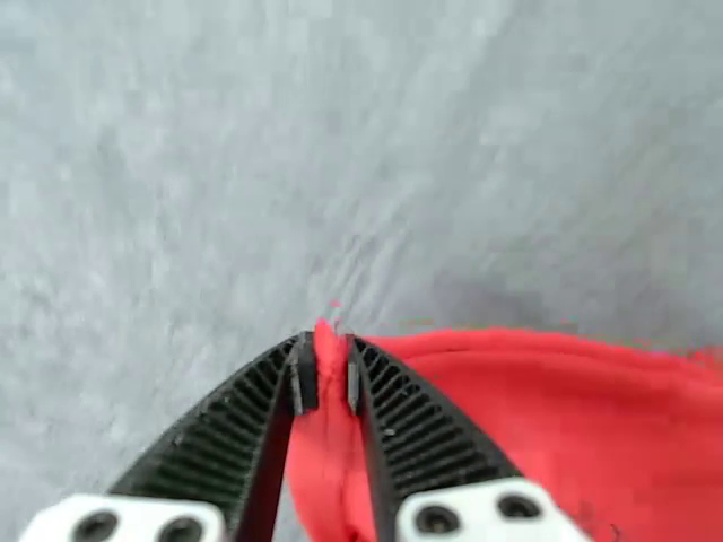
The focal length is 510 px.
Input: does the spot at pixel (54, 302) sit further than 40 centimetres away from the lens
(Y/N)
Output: N
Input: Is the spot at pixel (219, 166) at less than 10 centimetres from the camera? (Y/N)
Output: N
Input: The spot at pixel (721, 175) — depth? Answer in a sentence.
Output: The spot at pixel (721, 175) is at a depth of 22.6 centimetres.
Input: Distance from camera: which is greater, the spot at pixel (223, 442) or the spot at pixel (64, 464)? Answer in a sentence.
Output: Between the spot at pixel (223, 442) and the spot at pixel (64, 464), the more distant from the lens is the spot at pixel (64, 464).
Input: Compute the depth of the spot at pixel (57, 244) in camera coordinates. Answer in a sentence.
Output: Along the camera's viewing axis, the spot at pixel (57, 244) is 23.3 centimetres out.
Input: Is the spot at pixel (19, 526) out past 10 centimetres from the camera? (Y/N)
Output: Y
